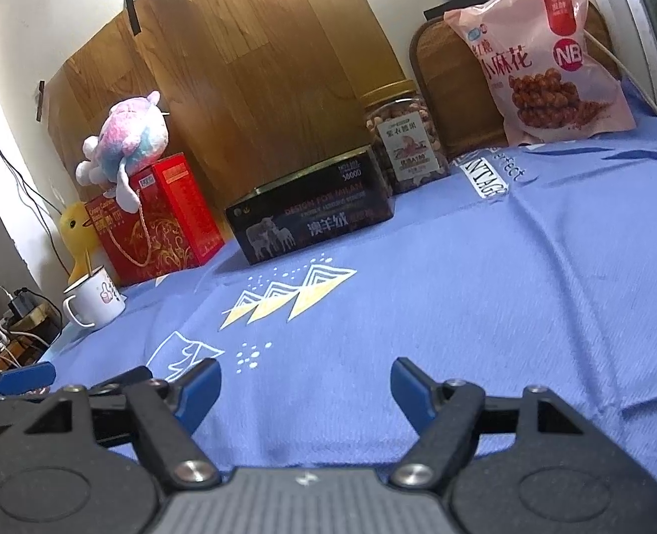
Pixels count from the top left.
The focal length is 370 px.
[request] Tell me how far it is between the pink snack bag located at column 546, row 56 and the spot at pixel column 222, row 34.
A) 490 mm B) 743 mm C) 1126 mm
[reply] A
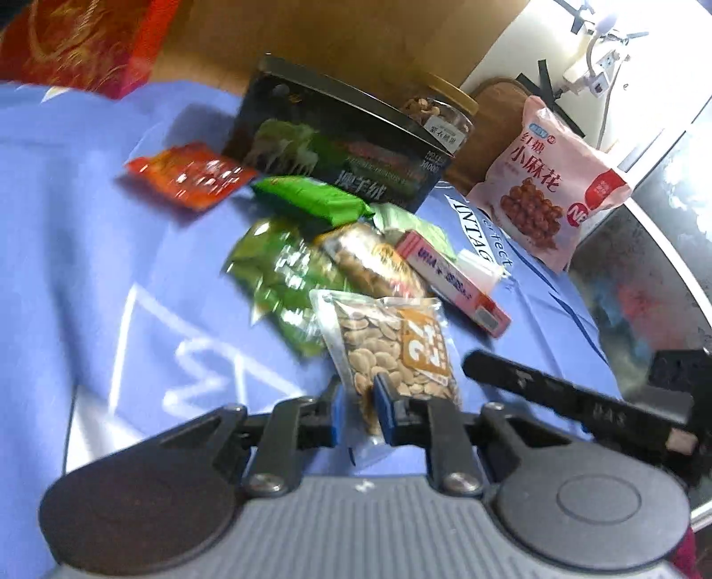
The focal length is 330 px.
[request] Tell me how far it is between the pink bag located at column 547, row 177 and the pink box located at column 450, row 280.
A) 333 mm B) 163 mm
[reply] A
